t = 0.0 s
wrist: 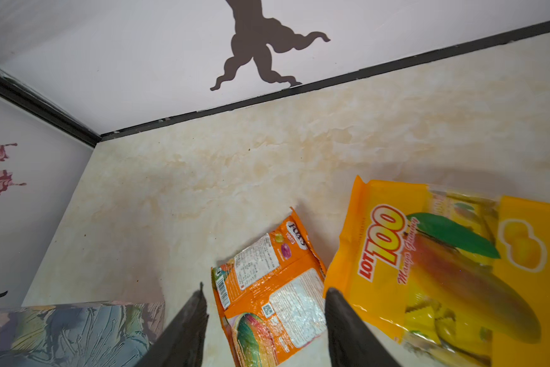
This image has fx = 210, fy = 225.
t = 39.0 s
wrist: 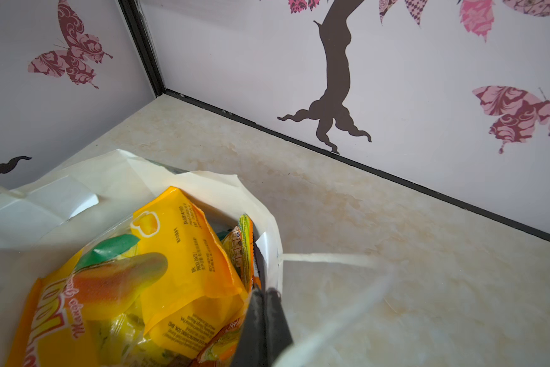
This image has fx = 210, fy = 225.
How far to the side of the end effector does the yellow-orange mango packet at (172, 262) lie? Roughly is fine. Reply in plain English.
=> 7 centimetres left or so.
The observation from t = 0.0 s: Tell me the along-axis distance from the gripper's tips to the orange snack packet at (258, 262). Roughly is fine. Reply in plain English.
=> About 13 centimetres.
